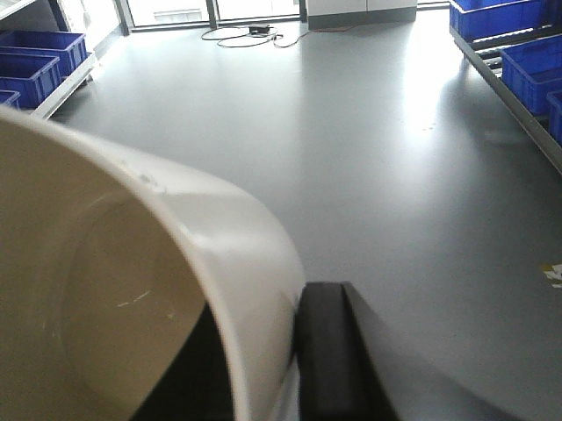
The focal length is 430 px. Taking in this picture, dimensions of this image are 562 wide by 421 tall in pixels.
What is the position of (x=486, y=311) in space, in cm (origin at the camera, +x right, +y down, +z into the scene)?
(61.1, 34.1, 129.7)

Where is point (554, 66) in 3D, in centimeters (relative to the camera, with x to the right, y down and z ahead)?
(116.7, -55.5, 185.9)

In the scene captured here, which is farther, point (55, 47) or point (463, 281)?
point (55, 47)

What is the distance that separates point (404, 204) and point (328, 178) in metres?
0.37

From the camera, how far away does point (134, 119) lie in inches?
108.54

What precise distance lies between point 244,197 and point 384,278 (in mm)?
1385

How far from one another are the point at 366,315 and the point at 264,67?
11.020 feet

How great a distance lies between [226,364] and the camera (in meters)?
0.08

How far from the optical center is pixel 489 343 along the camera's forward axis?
1211 mm

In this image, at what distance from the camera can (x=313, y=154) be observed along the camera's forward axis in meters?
2.18

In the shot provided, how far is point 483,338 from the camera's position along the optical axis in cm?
122.5

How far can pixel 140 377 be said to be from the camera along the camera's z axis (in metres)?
0.17

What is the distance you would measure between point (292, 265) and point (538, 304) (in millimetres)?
1429

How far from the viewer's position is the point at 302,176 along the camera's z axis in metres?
2.01

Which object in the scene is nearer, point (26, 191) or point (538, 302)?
point (26, 191)

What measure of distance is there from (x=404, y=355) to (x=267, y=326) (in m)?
0.03

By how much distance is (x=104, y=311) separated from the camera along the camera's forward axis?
6.86 inches

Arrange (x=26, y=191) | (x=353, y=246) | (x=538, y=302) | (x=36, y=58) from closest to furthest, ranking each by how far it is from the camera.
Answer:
1. (x=26, y=191)
2. (x=538, y=302)
3. (x=353, y=246)
4. (x=36, y=58)

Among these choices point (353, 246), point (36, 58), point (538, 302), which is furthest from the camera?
point (36, 58)

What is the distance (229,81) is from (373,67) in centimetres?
102.9

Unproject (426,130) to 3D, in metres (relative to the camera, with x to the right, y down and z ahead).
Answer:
(0.762, -0.345, 2.265)

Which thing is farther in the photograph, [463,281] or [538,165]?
[538,165]

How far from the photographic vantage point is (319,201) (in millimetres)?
1843
